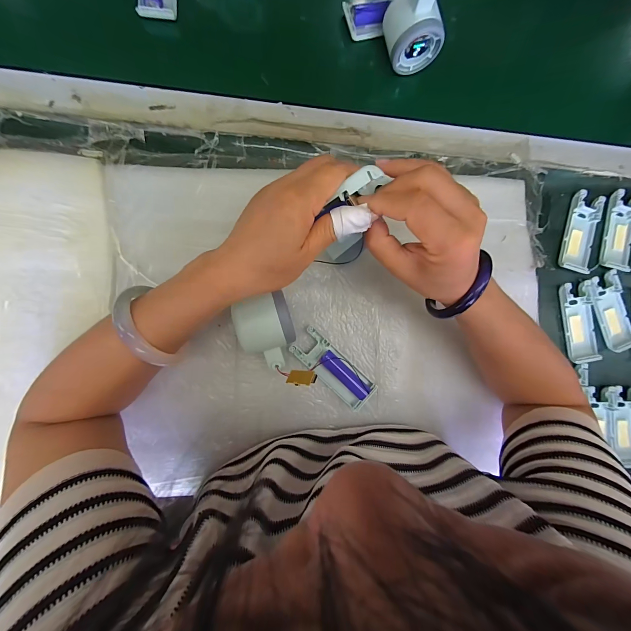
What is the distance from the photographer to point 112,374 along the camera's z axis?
0.719 ft

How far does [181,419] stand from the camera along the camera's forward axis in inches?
12.31

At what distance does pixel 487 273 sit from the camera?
0.233 metres

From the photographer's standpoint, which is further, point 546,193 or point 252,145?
point 546,193

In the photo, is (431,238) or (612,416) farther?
(612,416)

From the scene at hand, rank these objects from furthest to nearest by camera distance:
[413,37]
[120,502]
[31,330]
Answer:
[413,37]
[31,330]
[120,502]

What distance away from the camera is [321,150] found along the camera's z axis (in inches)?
13.20

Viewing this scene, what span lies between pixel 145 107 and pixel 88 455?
0.344 meters

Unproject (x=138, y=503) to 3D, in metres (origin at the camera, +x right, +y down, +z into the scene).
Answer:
(-0.119, 0.126, 0.193)

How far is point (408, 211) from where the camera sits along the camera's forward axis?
0.607 ft

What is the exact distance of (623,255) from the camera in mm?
391

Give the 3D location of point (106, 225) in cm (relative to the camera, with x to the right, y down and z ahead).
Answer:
(-21.9, -9.5, 30.1)

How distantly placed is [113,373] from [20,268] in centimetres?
17.8

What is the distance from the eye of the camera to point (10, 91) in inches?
11.55

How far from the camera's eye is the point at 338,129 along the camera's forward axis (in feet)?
1.122

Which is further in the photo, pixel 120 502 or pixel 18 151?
pixel 18 151

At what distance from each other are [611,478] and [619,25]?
1140mm

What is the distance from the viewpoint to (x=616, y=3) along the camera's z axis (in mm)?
696

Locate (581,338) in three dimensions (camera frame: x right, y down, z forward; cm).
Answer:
(35.4, 3.1, 38.0)

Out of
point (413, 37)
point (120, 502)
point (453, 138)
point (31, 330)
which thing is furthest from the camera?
point (453, 138)

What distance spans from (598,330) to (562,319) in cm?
5.3

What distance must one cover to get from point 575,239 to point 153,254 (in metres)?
0.528

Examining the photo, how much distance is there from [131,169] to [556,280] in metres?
0.535
